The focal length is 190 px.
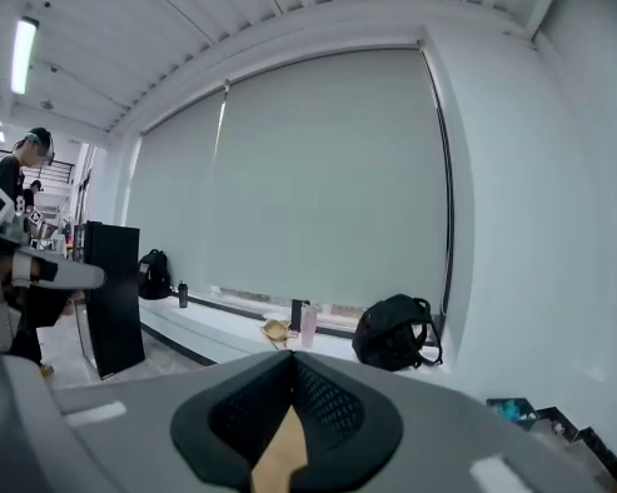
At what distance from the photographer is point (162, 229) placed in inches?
65.83

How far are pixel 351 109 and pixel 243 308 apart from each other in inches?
65.81

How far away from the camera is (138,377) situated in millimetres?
836

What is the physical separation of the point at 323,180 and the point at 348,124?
1.376ft

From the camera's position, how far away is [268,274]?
1.252 meters

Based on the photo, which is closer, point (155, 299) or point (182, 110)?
point (155, 299)

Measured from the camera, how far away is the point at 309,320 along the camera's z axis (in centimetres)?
100.7

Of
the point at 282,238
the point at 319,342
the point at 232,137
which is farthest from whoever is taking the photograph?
the point at 232,137

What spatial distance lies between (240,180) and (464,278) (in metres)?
1.538

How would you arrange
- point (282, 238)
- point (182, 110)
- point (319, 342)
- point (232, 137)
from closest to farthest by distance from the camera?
point (319, 342) → point (282, 238) → point (232, 137) → point (182, 110)

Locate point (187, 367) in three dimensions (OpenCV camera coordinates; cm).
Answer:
(-91.8, 91.5, 110.4)

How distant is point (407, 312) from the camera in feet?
2.591

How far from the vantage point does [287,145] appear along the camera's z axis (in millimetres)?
1241

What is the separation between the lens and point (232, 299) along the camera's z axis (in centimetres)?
156.2

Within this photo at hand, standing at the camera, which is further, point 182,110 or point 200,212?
point 182,110

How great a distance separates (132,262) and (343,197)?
1516mm

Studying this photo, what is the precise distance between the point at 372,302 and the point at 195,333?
4.187 feet

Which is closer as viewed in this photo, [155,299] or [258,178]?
[258,178]

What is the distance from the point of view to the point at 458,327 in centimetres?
75.7

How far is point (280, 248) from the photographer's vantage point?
123.0cm

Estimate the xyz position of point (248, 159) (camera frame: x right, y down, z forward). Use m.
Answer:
(-0.447, -0.668, 1.335)

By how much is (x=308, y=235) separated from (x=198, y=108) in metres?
1.874

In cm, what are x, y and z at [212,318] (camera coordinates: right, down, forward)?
(-73.7, 54.9, 127.6)
